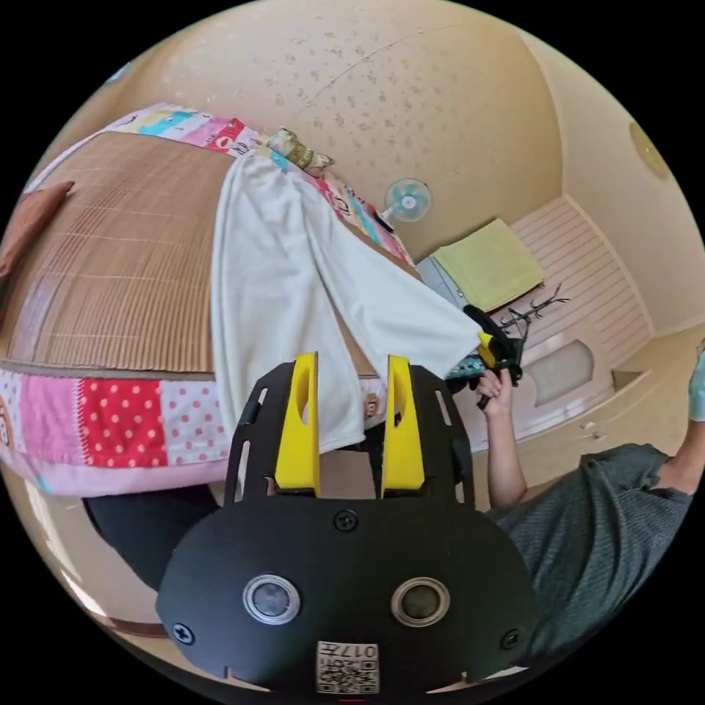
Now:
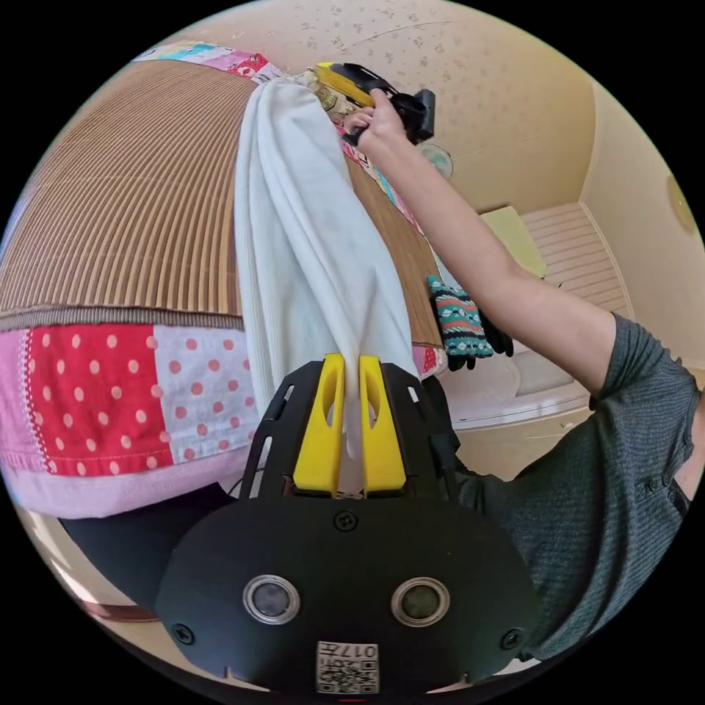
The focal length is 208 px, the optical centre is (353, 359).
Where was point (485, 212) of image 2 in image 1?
[475, 231]
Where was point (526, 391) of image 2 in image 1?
[544, 399]
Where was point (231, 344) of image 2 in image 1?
[207, 391]
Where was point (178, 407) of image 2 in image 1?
[174, 430]
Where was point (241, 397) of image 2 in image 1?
[214, 426]
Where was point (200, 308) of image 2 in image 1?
[189, 368]
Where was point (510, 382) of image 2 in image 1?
[526, 394]
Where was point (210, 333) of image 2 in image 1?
[194, 384]
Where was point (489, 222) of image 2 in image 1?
[478, 239]
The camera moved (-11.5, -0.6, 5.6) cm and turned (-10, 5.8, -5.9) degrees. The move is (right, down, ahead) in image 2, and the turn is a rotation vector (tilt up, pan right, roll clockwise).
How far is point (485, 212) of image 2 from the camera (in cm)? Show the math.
In image 1: (475, 231)
Lens distortion: too large to triangulate
Estimated depth ≈ 180.1 cm
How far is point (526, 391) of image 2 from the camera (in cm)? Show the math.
In image 1: (544, 399)
Lens distortion: too large to triangulate
Estimated depth ≈ 209.7 cm
